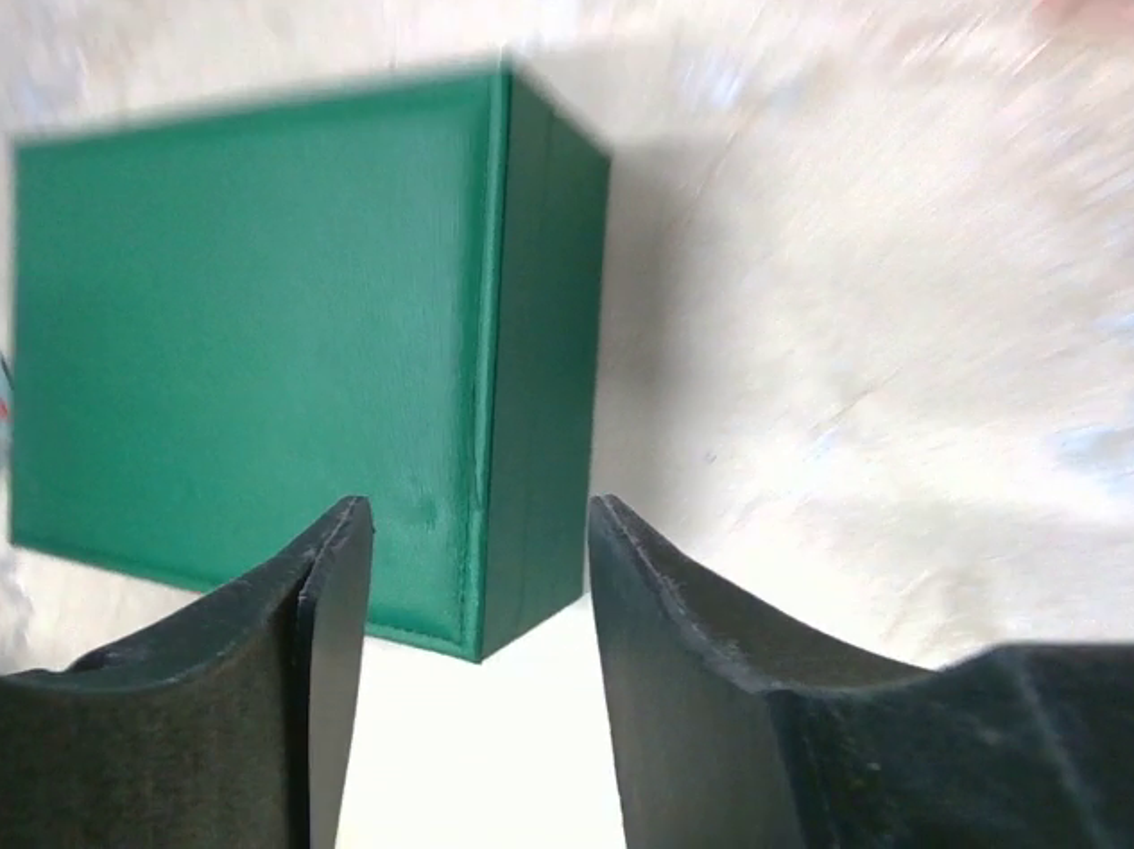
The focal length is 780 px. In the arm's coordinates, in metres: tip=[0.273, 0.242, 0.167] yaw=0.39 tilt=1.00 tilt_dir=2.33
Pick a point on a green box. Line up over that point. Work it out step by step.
Green box: pixel (307, 262)
Going straight down, the gripper lands at: (687, 477)
Error right in the image ≈ -0.094 m
Error up in the image ≈ 0.070 m
Image right, in the arm's axes = (cos(yaw), sin(yaw)) = (cos(0.39), sin(0.39)) = (0.925, 0.380)
Image up, in the arm's axes = (-sin(yaw), cos(yaw)) = (-0.380, 0.925)
Move = error right * image right + error up * image up = -0.094 * (0.925, 0.380) + 0.070 * (-0.380, 0.925) = (-0.114, 0.029) m
Goal = tip + move = (0.273, 0.242) + (-0.114, 0.029) = (0.159, 0.271) m
Distance to move = sqrt((-0.114)^2 + 0.029^2) = 0.118 m
Lined up already (within 0.02 m)? 0.118 >= 0.02, so no
